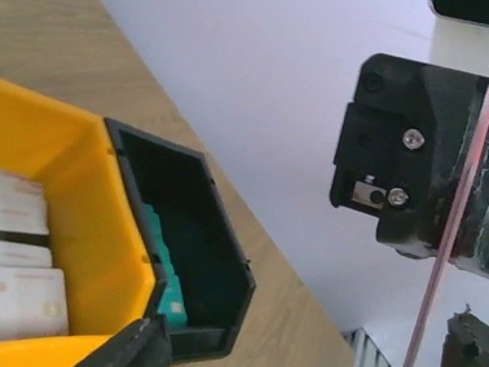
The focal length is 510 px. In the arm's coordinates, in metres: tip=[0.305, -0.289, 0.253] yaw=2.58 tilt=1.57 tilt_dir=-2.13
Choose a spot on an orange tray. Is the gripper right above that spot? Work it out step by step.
Orange tray: at (83, 188)
Where the gripper would land: below the picture
Gap right in the picture ≈ -0.023 m
Gap up in the picture ≈ 0.249 m
Picture right, in the arm's axes = (cos(yaw), sin(yaw)) = (cos(2.58), sin(2.58)) = (-0.846, 0.533)
Picture up, in the arm's axes = (-sin(yaw), cos(yaw)) = (-0.533, -0.846)
Move = gap right × picture right + gap up × picture up = -0.023 × (-0.846, 0.533) + 0.249 × (-0.533, -0.846) = (-0.113, -0.223) m
Goal = tip + move = (0.305, -0.289) + (-0.113, -0.223) = (0.192, -0.512) m
Distance to move = √((-0.113)² + (-0.223)²) = 0.250 m
Lined up (within 0.02 m)? 0.250 ≥ 0.02, so no
